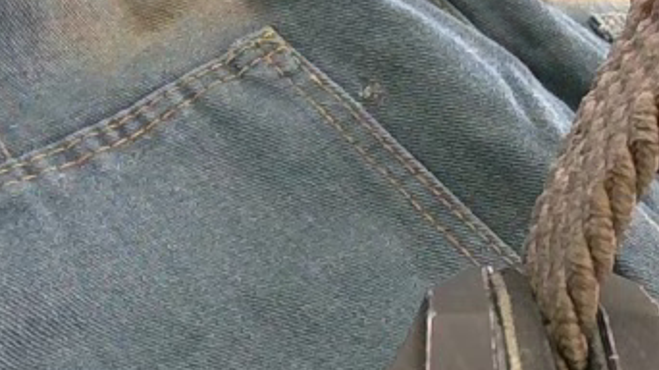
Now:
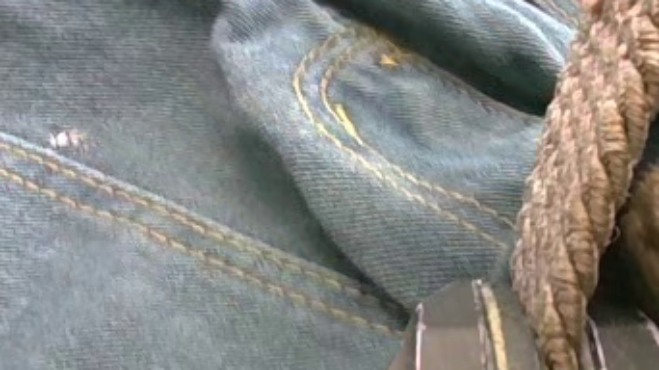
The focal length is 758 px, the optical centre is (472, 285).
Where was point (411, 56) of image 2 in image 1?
hidden
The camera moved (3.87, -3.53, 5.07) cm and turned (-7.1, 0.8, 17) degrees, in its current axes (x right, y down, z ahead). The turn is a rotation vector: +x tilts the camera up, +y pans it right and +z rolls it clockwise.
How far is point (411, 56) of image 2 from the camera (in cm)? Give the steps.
Match in image 1: hidden, so can't triangulate
Estimated depth ~ 18.8 cm
